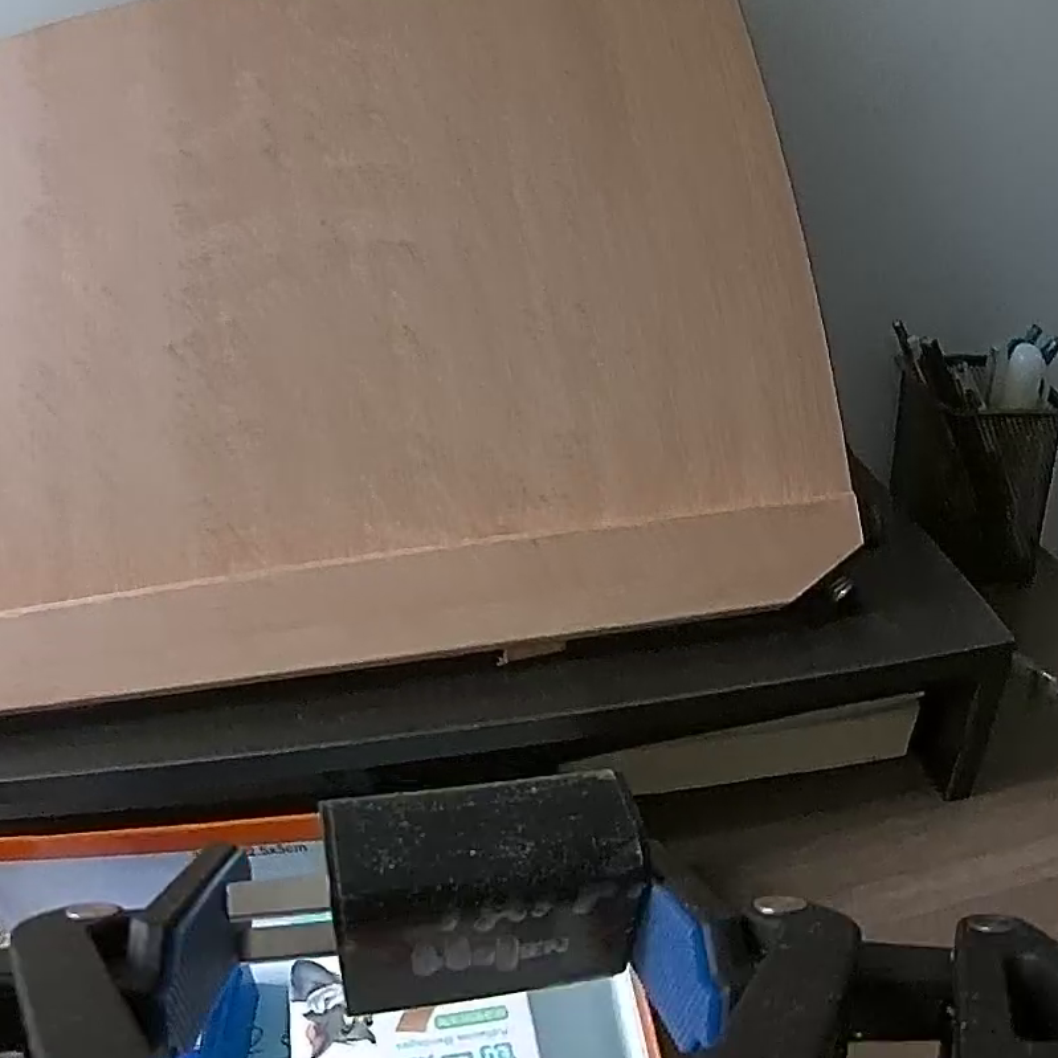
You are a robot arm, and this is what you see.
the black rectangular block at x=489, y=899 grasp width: 2.7 centimetres
